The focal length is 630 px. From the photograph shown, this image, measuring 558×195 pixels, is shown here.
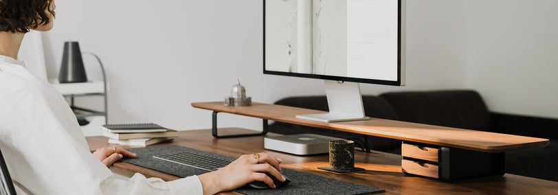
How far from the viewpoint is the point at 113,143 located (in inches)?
89.0

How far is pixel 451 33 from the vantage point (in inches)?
193

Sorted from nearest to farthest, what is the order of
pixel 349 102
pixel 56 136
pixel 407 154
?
pixel 56 136, pixel 407 154, pixel 349 102

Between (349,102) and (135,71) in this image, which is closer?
(349,102)

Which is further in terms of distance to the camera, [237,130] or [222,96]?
[222,96]

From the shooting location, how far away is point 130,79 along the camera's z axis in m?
3.52

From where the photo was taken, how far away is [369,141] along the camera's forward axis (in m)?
3.72

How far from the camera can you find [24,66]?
131 cm

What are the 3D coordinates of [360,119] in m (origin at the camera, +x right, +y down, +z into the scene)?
(0.26, 0.07, 2.02)

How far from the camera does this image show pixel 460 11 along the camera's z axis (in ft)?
16.2

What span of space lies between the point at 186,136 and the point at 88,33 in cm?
119

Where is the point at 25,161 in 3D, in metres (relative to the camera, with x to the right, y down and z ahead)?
(-0.47, 0.12, 1.18)

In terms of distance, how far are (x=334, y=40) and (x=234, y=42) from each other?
190 cm

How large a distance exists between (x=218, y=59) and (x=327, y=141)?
6.02ft

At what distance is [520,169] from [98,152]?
2.65 m

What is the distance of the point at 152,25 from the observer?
3557mm

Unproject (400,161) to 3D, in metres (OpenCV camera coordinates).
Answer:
(0.37, 0.19, 1.94)

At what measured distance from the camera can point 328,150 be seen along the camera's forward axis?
6.82 feet

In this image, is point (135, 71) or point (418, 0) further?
point (418, 0)

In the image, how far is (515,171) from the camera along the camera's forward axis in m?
3.68

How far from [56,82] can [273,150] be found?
4.77ft

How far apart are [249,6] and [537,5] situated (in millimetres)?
2090

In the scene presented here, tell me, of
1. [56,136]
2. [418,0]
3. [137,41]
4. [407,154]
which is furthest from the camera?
[418,0]
